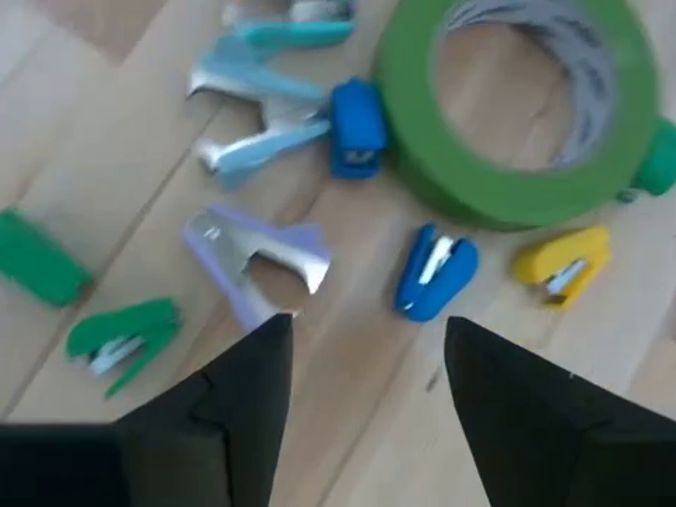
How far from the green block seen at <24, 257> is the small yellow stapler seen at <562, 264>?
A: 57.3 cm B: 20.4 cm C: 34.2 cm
B: 20.4 cm
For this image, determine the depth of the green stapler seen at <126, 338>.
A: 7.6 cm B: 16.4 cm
B: 16.4 cm
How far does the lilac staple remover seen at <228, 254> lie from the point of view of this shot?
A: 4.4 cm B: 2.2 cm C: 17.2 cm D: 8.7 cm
C: 17.2 cm
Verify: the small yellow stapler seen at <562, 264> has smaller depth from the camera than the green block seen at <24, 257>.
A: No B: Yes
A: No
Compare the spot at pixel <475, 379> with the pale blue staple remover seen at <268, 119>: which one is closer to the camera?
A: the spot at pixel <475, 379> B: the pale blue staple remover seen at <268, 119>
A: the spot at pixel <475, 379>
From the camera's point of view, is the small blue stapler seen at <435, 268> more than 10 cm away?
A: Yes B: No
A: Yes
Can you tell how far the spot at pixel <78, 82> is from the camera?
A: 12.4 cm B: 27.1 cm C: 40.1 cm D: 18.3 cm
D: 18.3 cm
